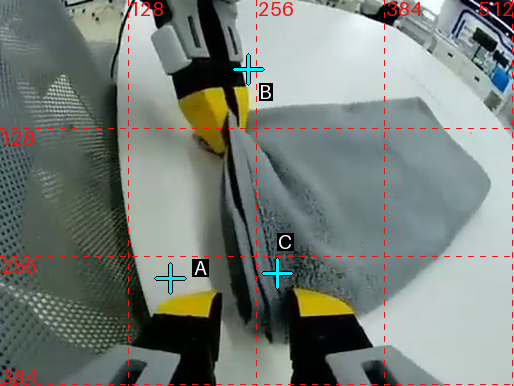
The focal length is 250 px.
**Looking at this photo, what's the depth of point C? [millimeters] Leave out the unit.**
131

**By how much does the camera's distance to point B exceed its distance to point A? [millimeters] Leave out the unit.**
141

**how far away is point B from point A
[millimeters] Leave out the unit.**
248

